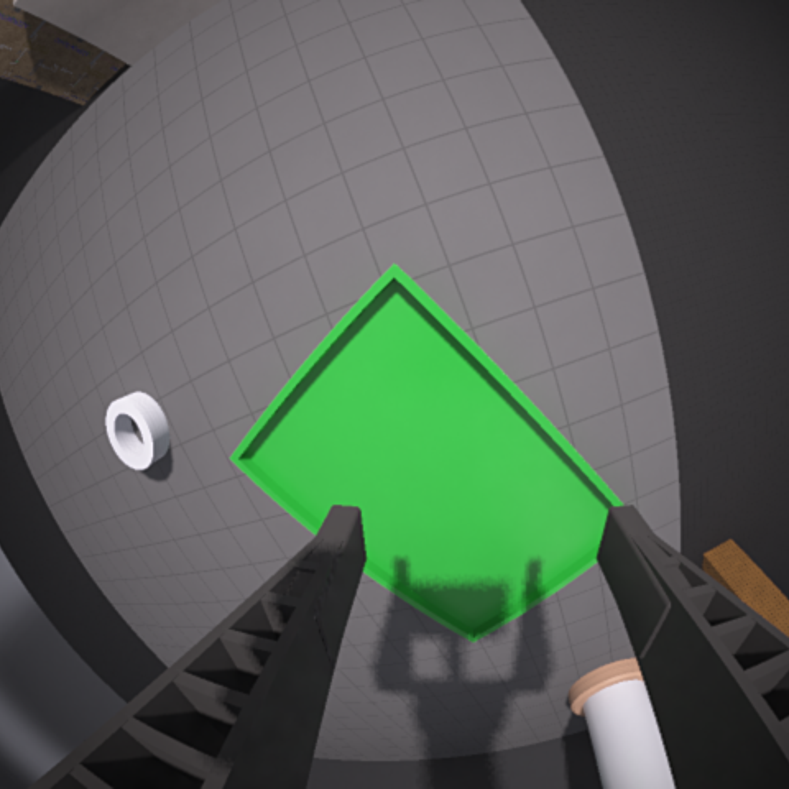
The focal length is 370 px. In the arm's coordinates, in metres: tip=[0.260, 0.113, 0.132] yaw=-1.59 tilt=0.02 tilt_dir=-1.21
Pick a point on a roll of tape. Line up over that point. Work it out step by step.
Roll of tape: pixel (148, 424)
Where the gripper would land: (468, 422)
Gap right in the image ≈ -0.202 m
Gap up in the image ≈ -0.003 m
Image right, in the arm's axes = (cos(yaw), sin(yaw)) = (cos(-1.59), sin(-1.59)) = (-0.019, -1.000)
Image up, in the arm's axes = (-sin(yaw), cos(yaw)) = (1.000, -0.019)
Move = gap right × image right + gap up × image up = -0.202 × (-0.019, -1.000) + (-0.003) × (1.000, -0.019) = (0.001, 0.202) m
New position = tip + move = (0.260, 0.113) + (0.001, 0.202) = (0.261, 0.315) m
Length of the move = √(0.001² + 0.202²) = 0.202 m
Already lined up (within 0.02 m)? 0.202 ≥ 0.02, so no
